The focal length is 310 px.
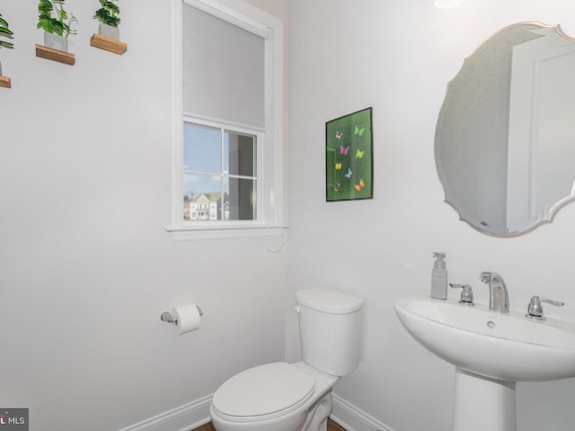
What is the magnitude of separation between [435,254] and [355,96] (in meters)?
0.95

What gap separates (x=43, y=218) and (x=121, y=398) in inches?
37.7

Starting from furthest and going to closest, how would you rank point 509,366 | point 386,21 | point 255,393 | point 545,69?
point 386,21 > point 255,393 > point 545,69 > point 509,366

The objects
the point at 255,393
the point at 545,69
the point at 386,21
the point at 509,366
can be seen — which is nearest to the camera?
the point at 509,366

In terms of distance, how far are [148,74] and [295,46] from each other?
3.42ft

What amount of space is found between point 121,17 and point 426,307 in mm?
1932

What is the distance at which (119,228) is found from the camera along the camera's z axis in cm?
149

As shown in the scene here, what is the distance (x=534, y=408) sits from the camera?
1129 mm

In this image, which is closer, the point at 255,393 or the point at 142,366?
the point at 255,393

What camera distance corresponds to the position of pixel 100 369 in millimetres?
1449

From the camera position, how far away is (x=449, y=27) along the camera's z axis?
52.3 inches

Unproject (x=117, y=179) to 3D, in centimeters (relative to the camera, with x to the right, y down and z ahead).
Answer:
(-83, -17, 148)

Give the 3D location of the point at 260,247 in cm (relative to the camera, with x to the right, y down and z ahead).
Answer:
(-18, 21, 203)

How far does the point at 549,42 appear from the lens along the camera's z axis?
108 centimetres

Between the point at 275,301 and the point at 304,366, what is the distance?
54 cm

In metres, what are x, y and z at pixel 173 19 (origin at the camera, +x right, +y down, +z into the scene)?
(-0.62, -1.05, 1.63)

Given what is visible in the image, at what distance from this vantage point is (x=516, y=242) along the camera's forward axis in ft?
3.79

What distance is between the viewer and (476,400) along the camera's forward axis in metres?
1.03

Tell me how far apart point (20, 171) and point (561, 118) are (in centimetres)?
206

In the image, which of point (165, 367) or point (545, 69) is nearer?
point (545, 69)

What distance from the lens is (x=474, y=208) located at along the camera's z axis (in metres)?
1.27

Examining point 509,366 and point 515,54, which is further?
point 515,54

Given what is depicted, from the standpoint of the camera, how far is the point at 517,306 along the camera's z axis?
1.15 m
